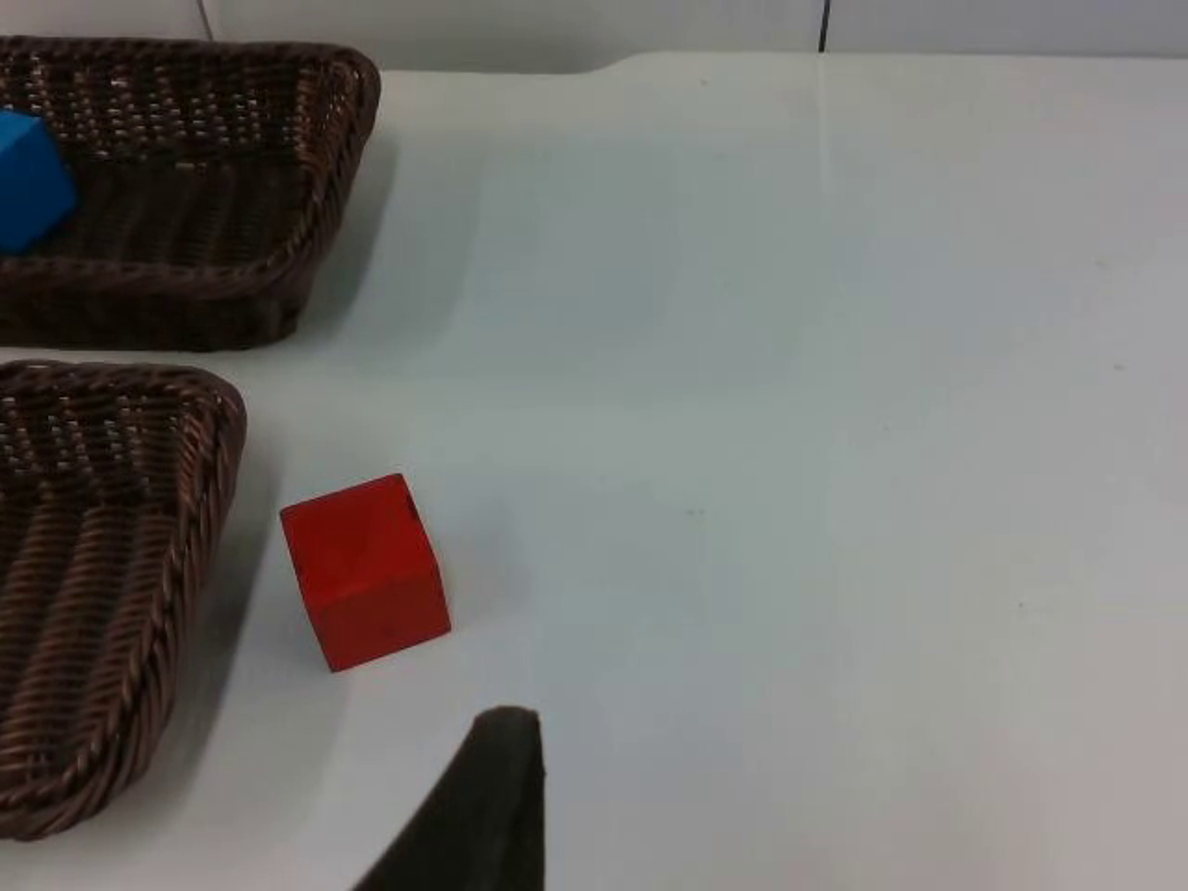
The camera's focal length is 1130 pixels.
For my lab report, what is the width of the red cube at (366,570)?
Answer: About 4.8 cm, judging by the image.
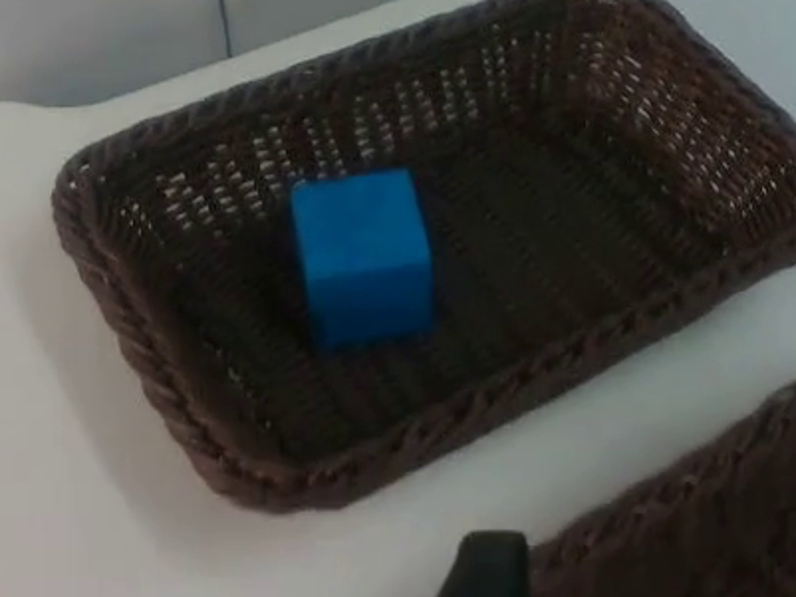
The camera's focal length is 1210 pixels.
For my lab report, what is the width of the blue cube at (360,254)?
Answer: About 5.0 cm, judging by the image.
